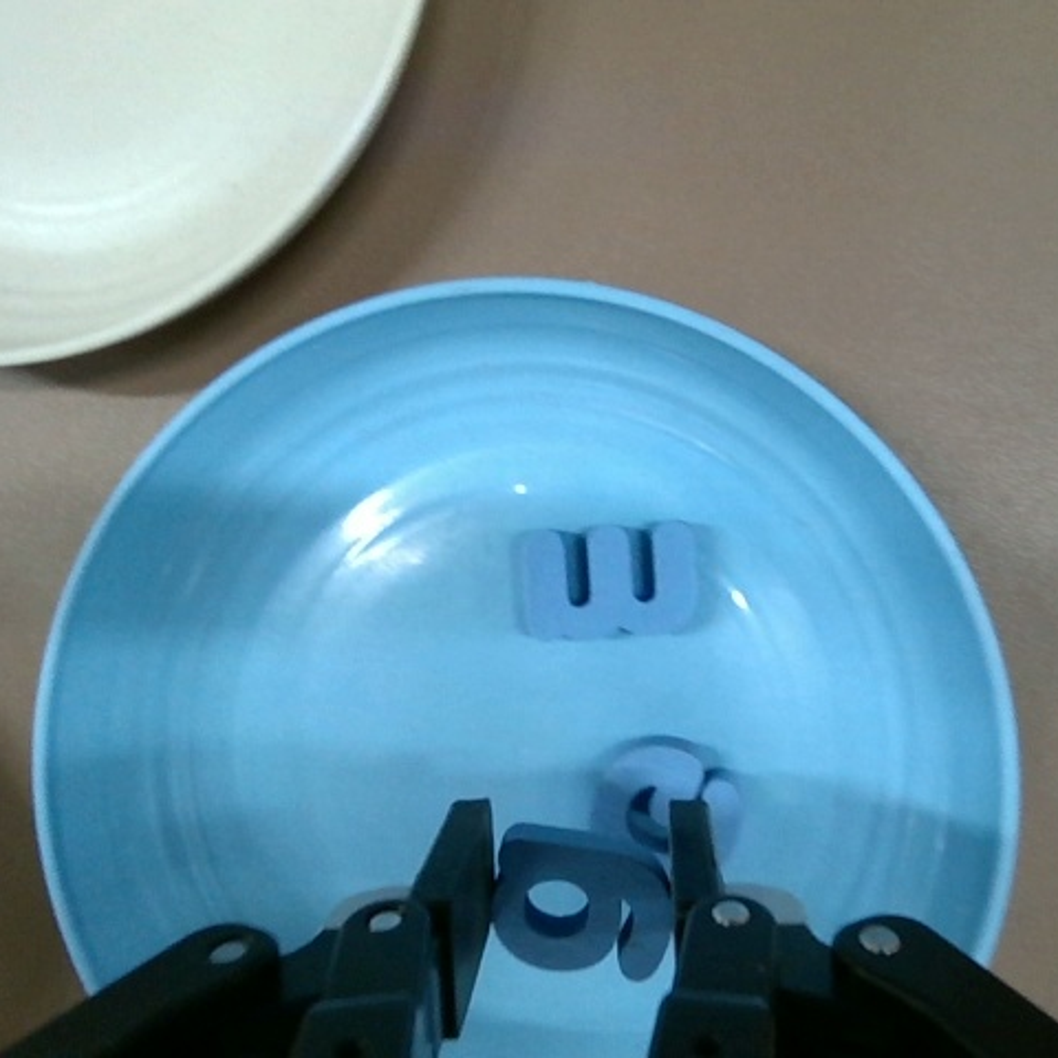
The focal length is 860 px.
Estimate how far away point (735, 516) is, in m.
0.182
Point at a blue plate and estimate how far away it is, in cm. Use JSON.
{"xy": [300, 660], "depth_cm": 19.1}
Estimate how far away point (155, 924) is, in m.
0.181
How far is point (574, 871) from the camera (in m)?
0.147
